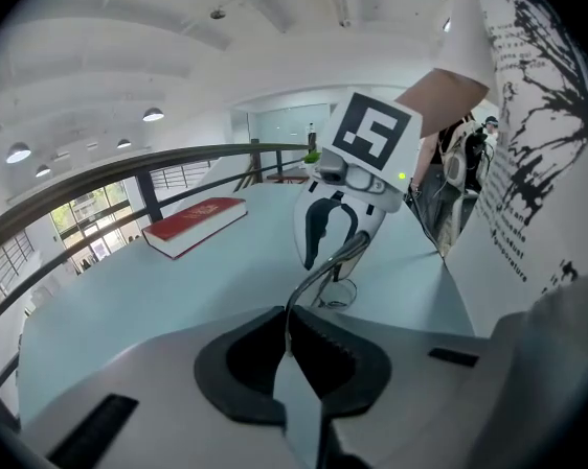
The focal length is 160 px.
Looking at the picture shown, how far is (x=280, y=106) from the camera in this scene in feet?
12.218

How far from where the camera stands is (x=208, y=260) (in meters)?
0.286

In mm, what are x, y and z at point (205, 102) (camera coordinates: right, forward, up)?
(-2201, 2900, 3364)

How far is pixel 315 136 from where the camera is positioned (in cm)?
269.6

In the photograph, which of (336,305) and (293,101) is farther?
(293,101)

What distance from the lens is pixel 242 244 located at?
1.101 ft

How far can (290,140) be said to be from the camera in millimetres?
4235

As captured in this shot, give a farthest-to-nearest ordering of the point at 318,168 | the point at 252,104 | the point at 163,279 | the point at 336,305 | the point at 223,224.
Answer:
the point at 252,104 > the point at 223,224 > the point at 163,279 > the point at 336,305 > the point at 318,168

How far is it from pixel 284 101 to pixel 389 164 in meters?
4.839

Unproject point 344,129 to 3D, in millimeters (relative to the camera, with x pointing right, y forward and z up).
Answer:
(45, 118, 91)

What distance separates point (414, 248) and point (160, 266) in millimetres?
546

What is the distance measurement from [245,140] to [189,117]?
171.3cm

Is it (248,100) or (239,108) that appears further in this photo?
(239,108)

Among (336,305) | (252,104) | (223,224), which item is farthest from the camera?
(252,104)

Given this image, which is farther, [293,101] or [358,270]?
[293,101]

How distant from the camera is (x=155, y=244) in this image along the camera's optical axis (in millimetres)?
308

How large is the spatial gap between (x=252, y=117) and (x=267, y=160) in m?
1.548

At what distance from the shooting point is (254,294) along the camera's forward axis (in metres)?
0.218

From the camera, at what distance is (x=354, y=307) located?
0.192 metres

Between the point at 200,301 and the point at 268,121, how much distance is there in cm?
526.9

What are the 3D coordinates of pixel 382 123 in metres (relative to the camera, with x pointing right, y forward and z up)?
(0.071, 0.101, 0.088)

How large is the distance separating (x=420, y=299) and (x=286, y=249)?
249 mm

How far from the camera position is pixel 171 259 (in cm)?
28.5
